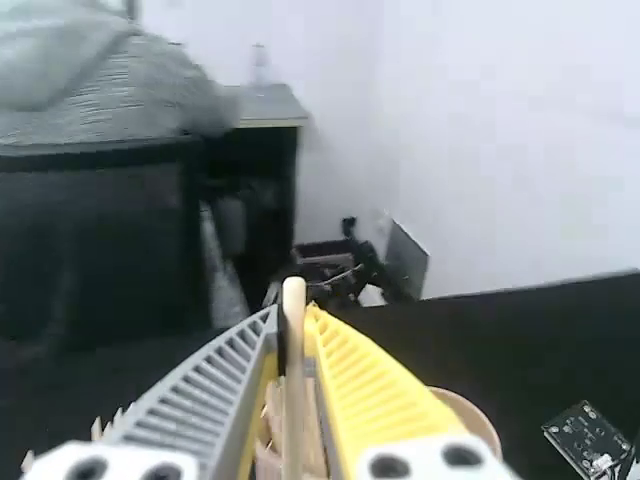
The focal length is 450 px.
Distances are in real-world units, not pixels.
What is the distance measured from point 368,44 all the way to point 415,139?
1.516ft

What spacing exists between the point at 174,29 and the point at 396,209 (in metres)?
0.964

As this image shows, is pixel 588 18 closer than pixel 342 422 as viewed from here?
No

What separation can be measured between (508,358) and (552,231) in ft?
1.395

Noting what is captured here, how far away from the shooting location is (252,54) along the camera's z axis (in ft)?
5.262

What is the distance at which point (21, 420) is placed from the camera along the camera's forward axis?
0.480m

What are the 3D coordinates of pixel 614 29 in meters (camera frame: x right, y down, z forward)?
(0.494, -0.331, 0.730)

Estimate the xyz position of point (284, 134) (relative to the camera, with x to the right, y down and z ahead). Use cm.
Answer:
(-8.9, -35.8, 163.1)

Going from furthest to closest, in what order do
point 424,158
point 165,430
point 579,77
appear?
point 424,158, point 579,77, point 165,430

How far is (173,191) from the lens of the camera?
0.663 metres

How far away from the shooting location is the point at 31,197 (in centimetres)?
61.5

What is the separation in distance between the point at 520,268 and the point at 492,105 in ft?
1.202

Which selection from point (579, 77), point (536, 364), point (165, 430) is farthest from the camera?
point (579, 77)

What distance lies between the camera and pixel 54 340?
723 millimetres

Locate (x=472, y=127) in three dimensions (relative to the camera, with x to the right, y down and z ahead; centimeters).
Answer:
(39.1, -25.5, 109.1)

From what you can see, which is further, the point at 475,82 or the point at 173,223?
the point at 475,82

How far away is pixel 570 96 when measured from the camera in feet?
2.699

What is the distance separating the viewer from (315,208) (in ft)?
6.023

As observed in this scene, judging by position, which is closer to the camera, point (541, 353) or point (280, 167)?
point (541, 353)

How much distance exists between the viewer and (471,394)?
20.95 inches

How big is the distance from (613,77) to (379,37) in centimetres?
88.5

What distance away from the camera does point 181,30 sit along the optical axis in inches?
60.93

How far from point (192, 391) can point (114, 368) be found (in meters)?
0.520
